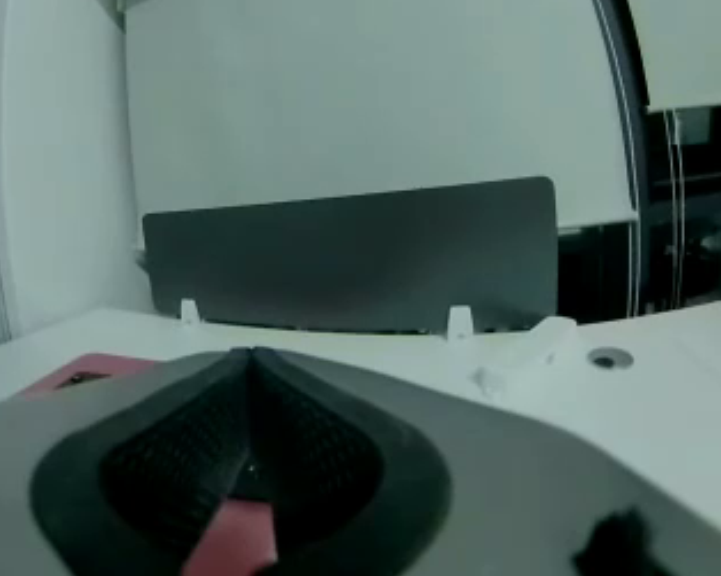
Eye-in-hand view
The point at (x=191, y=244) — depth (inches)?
25.6 in or so.
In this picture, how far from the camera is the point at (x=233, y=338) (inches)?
25.8 in.
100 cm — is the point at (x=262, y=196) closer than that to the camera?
Yes.
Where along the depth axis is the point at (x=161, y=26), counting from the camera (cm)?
67.3 cm or so.
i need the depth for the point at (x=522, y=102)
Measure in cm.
66.1 cm, roughly.
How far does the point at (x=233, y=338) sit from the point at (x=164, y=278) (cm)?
About 21.6 cm.
